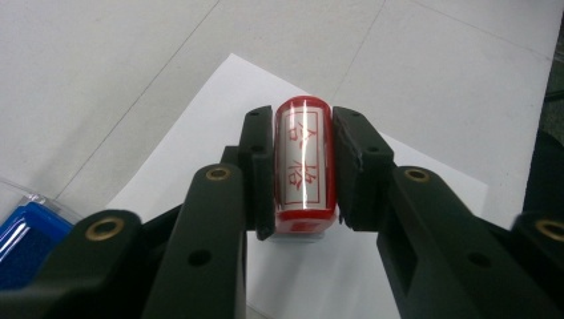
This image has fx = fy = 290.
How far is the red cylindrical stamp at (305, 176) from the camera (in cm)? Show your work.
Real size ≈ 5.1 cm
Edge pixels: (305, 96), (305, 233)
Size in the image = 233 - 96 = 137 px
Depth = focal length · real size / size in the image = 290 · 5.1 / 137 = 10.8 cm
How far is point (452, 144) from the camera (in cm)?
15.2
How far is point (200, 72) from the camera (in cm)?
15.9
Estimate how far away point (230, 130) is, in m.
0.15
